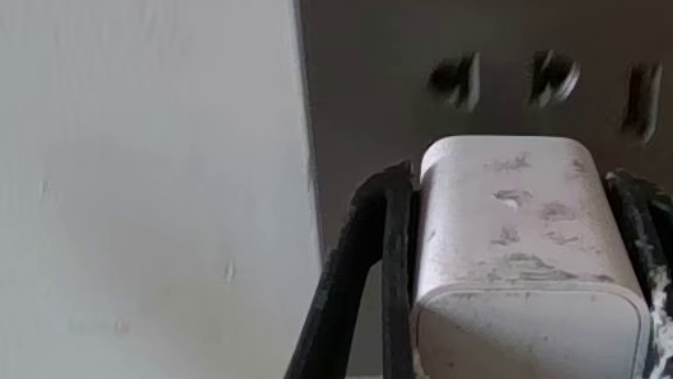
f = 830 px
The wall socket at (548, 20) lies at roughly 138 mm from the camera.
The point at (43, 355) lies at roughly 183 mm from the camera.
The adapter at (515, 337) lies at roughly 92 mm from the camera.
